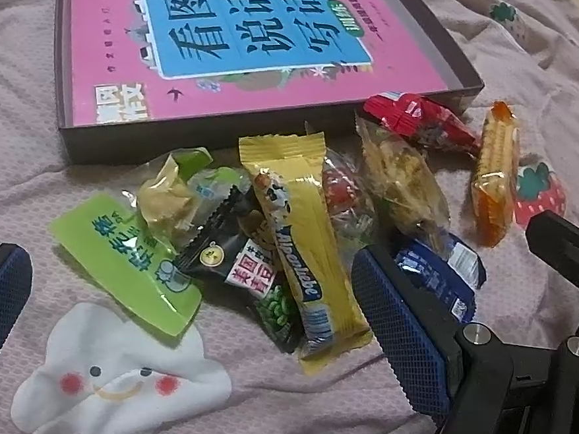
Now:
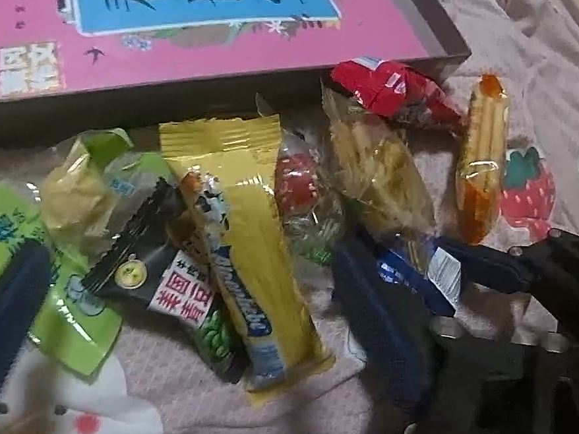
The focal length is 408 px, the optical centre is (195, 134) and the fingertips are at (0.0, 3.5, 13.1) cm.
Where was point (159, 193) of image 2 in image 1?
[233, 197]
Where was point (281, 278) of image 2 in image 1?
[329, 251]
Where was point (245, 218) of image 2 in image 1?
[302, 204]
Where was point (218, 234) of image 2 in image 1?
[282, 217]
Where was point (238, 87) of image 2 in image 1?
[290, 118]
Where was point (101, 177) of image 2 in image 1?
[186, 186]
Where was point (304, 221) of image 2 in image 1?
[344, 215]
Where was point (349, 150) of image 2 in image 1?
[378, 161]
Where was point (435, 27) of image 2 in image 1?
[455, 66]
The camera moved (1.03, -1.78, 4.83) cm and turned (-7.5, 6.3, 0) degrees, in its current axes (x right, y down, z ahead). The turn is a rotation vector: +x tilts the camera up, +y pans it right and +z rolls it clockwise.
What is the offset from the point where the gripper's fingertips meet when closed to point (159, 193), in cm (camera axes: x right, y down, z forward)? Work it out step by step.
In image 1: (233, 197)
Lens distortion: small
Without the rotation = (233, 197) rotated by (7.5, -6.3, 0) degrees = (188, 143)
Shift in y = 143 - 193 = -50 px
Pixels from centre = 143 - 134 = 9 px
Depth = (focal length * move down - pixels from centre * move ahead) / shift = (408 * (-1.78) - 9 * 4.83) / (-50) = (-726.24 - 43.47) / (-50) = -769.71 / (-50) = 15.4 cm
Right of the camera = (x - centre x) * depth / focal length = (159 - 195) * 15.4 / 408 = -1.4 cm
Down from the camera = (y - centre y) * depth / focal length = (193 - 134) * 15.4 / 408 = 2.2 cm
Offset = (right, down, depth) - fingertips = (-1.4, 2.2, 15.4) - (0.0, 3.5, 13.1) = (-1.4, -1.3, 2.3) cm
Is that point where the fingertips would close? no
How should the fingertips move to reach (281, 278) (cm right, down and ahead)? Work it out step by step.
In image 1: (329, 251)
Lens distortion: noticeable, but triangulation still works here
Without the rotation = (329, 251) rotated by (7.5, -6.3, 0) degrees = (278, 192)
Shift in y = 192 - 278 = -86 px
Pixels from centre = 192 - 134 = 58 px
Depth = (focal length * move down - pixels from centre * move ahead) / shift = (408 * (-1.78) - 58 * 4.83) / (-86) = (-726.24 - 280.14) / (-86) = -1006.38 / (-86) = 11.7 cm
Right of the camera ≈ 2.6 cm
Down from the camera ≈ 4.4 cm
Offset = (right, down, depth) - fingertips = (2.6, 4.4, 11.7) - (0.0, 3.5, 13.1) = (2.6, 0.9, -1.4) cm
Is that point where the fingertips would close? maybe
